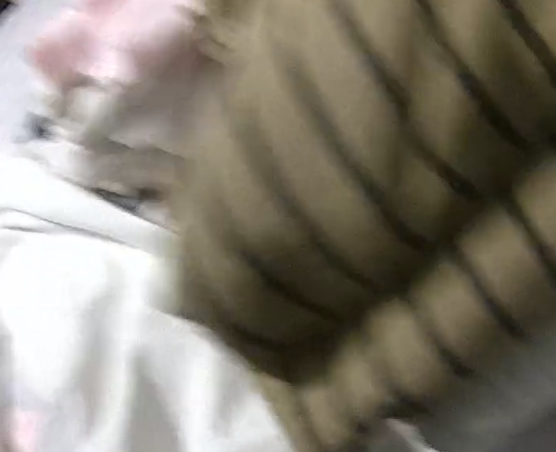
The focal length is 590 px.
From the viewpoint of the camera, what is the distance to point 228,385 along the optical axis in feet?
0.626

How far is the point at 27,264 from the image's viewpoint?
36.4 centimetres

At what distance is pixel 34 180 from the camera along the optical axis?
362mm

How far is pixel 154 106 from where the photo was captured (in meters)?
0.248

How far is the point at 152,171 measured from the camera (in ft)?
0.907

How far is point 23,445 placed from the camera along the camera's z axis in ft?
0.979

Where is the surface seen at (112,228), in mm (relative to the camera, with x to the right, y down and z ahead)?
(-86, -1, 299)

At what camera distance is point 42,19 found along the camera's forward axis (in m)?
0.989

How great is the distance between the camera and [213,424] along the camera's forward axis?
18.7cm

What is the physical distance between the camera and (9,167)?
0.391 m
